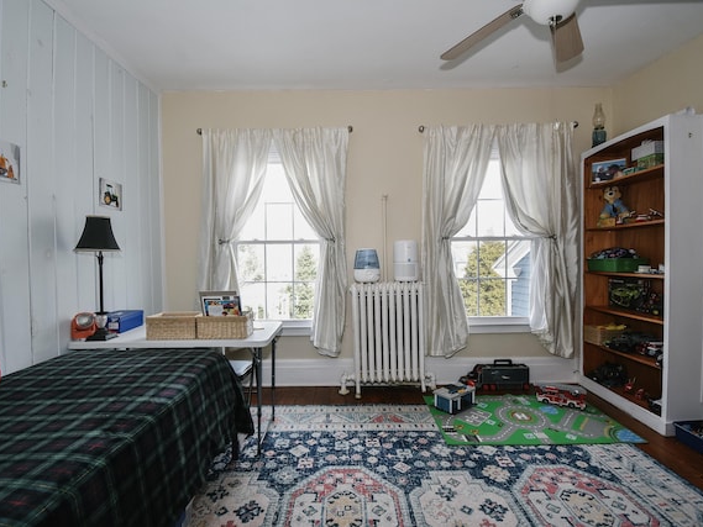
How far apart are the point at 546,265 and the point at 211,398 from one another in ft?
9.69

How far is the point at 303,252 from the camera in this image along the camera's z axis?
130 inches

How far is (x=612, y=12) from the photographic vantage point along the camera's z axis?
2278 millimetres

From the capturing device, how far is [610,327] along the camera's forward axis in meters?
2.96

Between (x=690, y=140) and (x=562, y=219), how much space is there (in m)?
1.00

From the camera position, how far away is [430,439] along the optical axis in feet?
7.56

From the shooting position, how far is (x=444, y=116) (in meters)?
3.22

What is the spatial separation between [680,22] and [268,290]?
373cm

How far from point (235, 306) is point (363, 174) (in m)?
1.74

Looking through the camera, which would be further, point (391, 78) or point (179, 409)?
point (391, 78)

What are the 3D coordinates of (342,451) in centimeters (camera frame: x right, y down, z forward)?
(-6, 120, 217)

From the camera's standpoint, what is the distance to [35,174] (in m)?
1.86

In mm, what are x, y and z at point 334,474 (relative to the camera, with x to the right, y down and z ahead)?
(-102, 1208, 1945)

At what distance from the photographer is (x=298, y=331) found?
3.22 m

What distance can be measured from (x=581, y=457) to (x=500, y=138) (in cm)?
256

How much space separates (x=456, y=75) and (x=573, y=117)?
1227 millimetres

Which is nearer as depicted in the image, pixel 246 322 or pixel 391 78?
pixel 246 322

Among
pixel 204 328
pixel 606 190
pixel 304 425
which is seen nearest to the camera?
pixel 204 328

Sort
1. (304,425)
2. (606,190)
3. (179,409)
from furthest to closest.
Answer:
(606,190), (304,425), (179,409)

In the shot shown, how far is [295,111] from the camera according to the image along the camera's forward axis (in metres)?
3.18

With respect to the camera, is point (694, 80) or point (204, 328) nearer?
point (204, 328)

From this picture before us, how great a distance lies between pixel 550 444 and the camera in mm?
2264

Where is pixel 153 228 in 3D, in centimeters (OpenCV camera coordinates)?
(-181, -32, 306)
